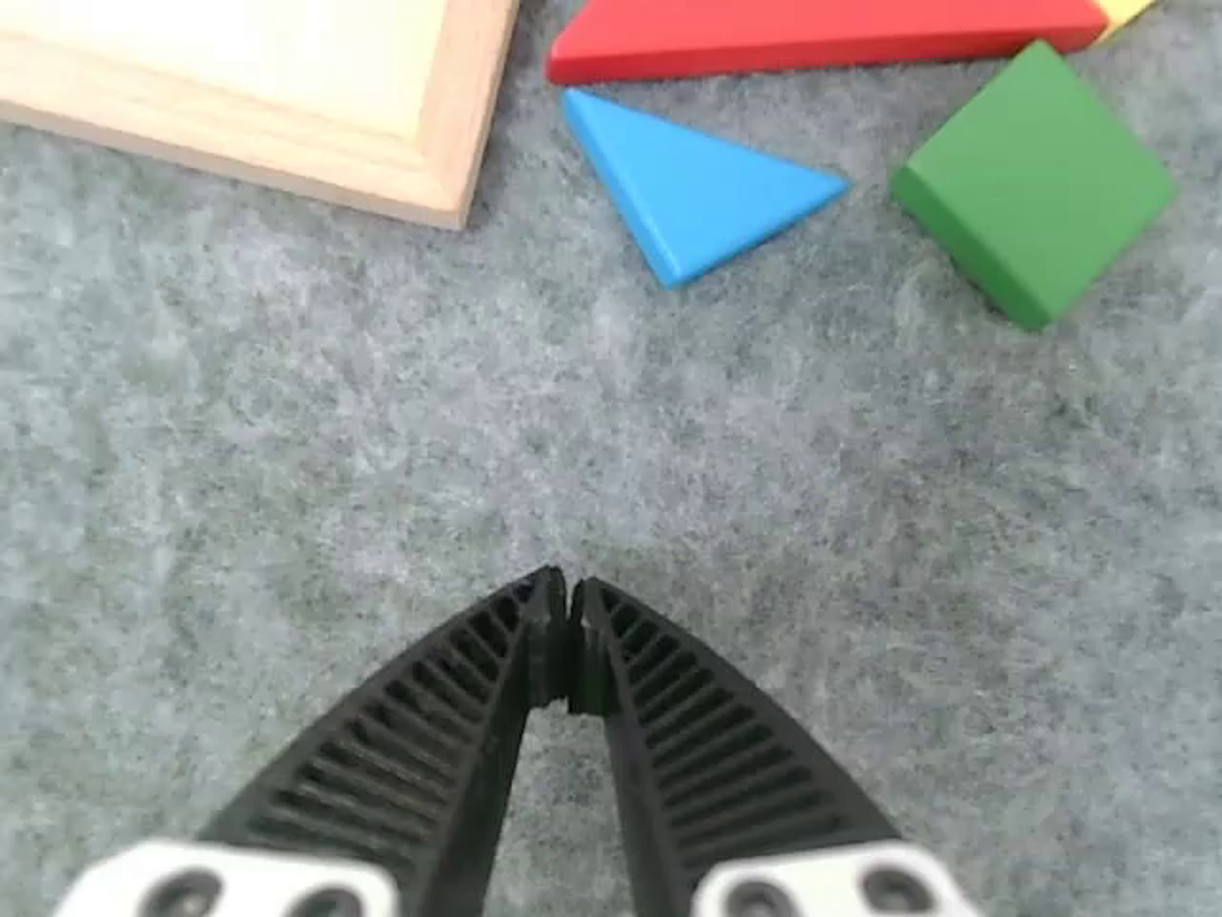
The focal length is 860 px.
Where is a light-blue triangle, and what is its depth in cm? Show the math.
Pixel: (690, 182)
Edge pixels: (657, 278), (706, 135)
Size in pixels = √((706 − 657)² + (278 − 135)²) = 151 px
Actual size ≈ 2.4 cm
Depth = focal length × actual size ÷ size in pixels = 860 × 2.4 ÷ 151 = 13.7 cm
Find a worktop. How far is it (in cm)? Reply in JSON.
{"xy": [287, 419], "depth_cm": 13.4}
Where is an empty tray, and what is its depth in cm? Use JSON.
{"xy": [249, 140], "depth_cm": 12.7}
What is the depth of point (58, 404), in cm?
13.0
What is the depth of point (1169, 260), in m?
0.157
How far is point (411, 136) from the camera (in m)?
0.134
